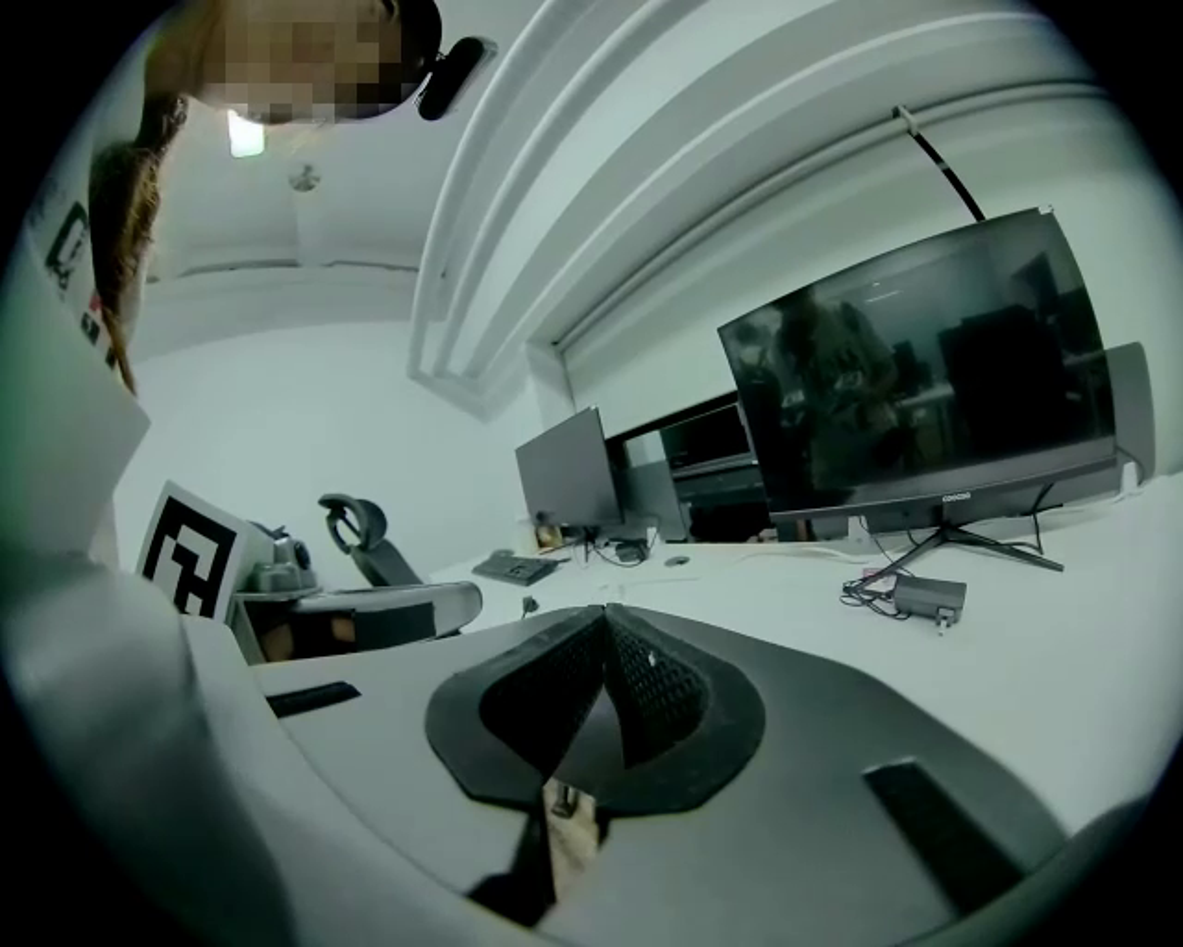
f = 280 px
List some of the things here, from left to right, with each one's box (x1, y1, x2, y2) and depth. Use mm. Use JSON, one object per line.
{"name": "black office chair", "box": [318, 494, 423, 588], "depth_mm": 551}
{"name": "black keyboard", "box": [473, 555, 560, 586], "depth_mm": 878}
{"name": "black computer monitor", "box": [516, 409, 623, 527], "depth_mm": 950}
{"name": "black power adapter", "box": [616, 540, 649, 564], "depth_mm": 741}

